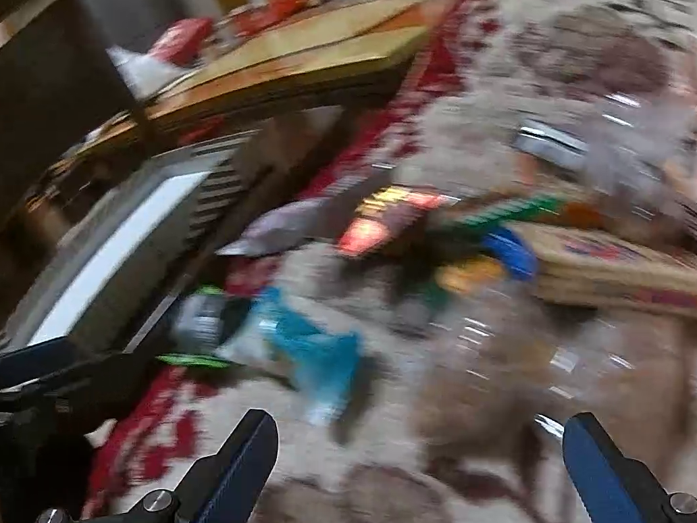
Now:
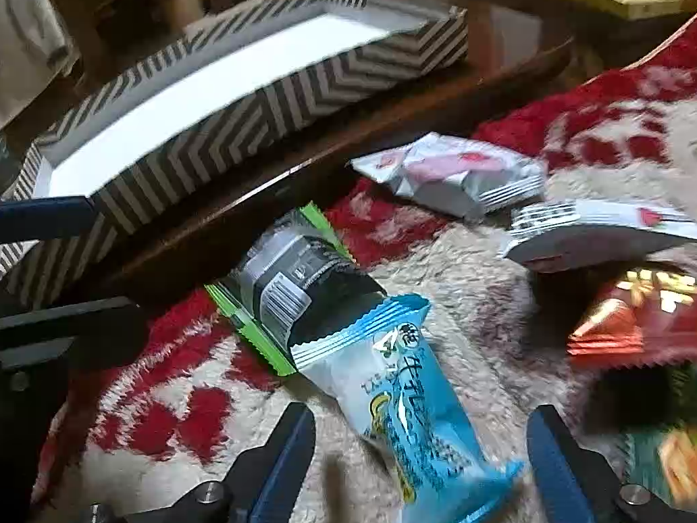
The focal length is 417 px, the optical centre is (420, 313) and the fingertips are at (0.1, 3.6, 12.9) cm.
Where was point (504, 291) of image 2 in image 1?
[327, 266]
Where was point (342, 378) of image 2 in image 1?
[248, 344]
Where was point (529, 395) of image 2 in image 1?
[359, 306]
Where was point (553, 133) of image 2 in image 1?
[340, 174]
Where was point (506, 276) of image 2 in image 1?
[326, 259]
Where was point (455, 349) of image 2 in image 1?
[309, 308]
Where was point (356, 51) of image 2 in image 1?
[200, 186]
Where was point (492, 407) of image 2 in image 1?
[342, 324]
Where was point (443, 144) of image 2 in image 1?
[274, 214]
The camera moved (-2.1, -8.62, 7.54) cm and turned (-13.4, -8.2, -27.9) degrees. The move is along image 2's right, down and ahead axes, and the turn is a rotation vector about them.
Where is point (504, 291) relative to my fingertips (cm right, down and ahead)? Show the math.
Same point in image 1: (327, 266)
Lens distortion: small
Corrected for the turn = (327, 266) rotated by (13.4, 8.2, 27.9) degrees = (440, 142)
Shift in y = 142 - 291 = -149 px
Pixels from centre = 142 - 313 = -171 px
Depth = (focal length * move down - pixels from centre * move ahead) / shift = (417 * (-8.62) - (-171) * 7.54) / (-149) = (-3594.54 - (-1289.34)) / (-149) = -2305.2 / (-149) = 15.5 cm
Right of the camera = (x - centre x) * depth / focal length = (504 - 420) * 15.5 / 417 = 3.1 cm
Down from the camera = (y - centre y) * depth / focal length = (291 - 313) * 15.5 / 417 = -0.8 cm
Offset = (right, down, depth) - fingertips = (3.1, -0.8, 15.5) - (0.1, 3.6, 12.9) = (3.0, -4.4, 2.6) cm
Would closing now pinch that exact spot? no
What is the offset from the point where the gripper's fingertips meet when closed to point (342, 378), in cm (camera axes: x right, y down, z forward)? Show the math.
Same point in image 1: (248, 344)
Lens distortion: small
Corrected for the turn = (248, 344) rotated by (13.4, 8.2, 27.9) degrees = (337, 181)
Shift in y = 181 - 378 = -197 px
Pixels from centre = 181 - 313 = -132 px
Depth = (focal length * move down - pixels from centre * move ahead) / shift = (417 * (-8.62) - (-132) * 7.54) / (-197) = (-3594.54 - (-995.28)) / (-197) = -2599.26 / (-197) = 13.2 cm
Right of the camera = (x - centre x) * depth / focal length = (342 - 420) * 13.2 / 417 = -2.5 cm
Down from the camera = (y - centre y) * depth / focal length = (378 - 313) * 13.2 / 417 = 2.1 cm
Offset = (right, down, depth) - fingertips = (-2.5, 2.1, 13.2) - (0.1, 3.6, 12.9) = (-2.6, -1.5, 0.3) cm
Would closing now pinch that exact spot? maybe
